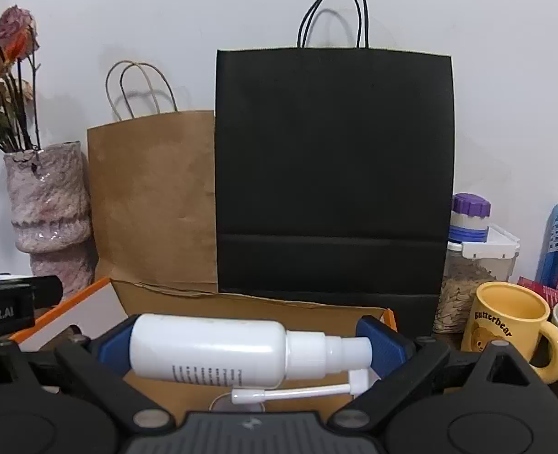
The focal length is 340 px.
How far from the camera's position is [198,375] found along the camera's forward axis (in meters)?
0.103

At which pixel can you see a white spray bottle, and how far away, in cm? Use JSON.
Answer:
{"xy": [215, 348], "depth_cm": 10.5}

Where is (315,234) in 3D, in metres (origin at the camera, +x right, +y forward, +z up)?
(0.039, 0.359, -0.008)

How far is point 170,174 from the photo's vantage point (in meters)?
0.407

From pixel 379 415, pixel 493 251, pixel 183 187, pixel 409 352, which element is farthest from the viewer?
pixel 183 187

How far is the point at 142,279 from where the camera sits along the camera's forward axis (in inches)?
17.13

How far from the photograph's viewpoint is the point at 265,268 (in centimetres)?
37.1

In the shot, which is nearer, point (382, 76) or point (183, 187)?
point (382, 76)

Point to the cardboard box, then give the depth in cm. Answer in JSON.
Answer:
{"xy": [243, 304], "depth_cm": 35.1}

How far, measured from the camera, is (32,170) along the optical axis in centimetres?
36.0

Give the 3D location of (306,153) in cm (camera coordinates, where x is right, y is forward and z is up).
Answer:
(2.8, 34.1, 7.5)

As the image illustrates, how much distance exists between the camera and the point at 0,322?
9.4cm

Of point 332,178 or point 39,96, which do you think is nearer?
point 332,178

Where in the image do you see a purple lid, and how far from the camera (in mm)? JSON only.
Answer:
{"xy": [471, 205], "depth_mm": 340}

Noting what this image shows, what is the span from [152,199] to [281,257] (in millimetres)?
184

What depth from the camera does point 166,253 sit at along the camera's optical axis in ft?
1.377

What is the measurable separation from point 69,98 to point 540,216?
794mm

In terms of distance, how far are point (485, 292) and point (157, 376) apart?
14.76 inches

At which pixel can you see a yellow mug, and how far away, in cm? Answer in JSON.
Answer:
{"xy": [513, 324], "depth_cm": 27.1}

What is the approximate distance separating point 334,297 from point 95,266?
37.8cm

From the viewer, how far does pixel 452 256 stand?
0.355 m
